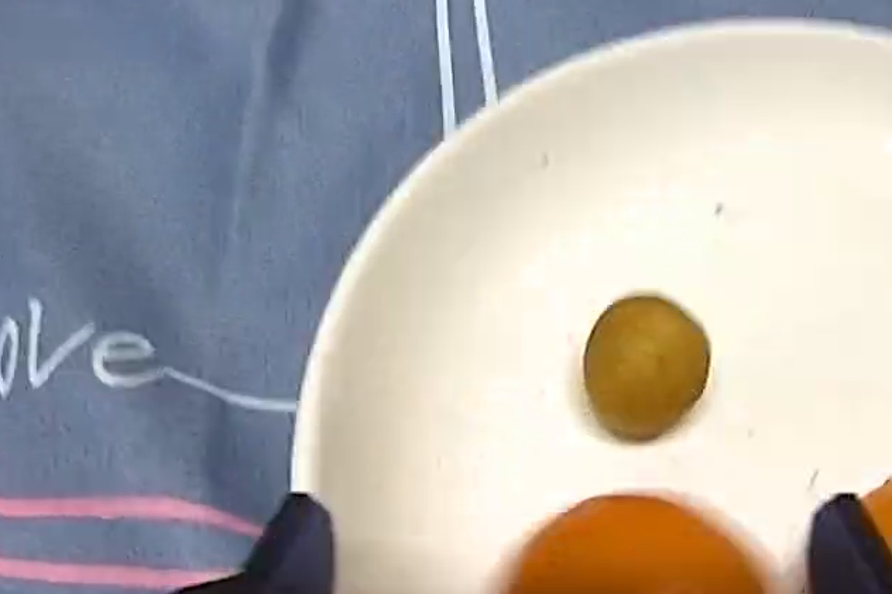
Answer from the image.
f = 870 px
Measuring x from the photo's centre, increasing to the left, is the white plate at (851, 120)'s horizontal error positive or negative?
negative
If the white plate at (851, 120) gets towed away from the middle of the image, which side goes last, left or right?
left
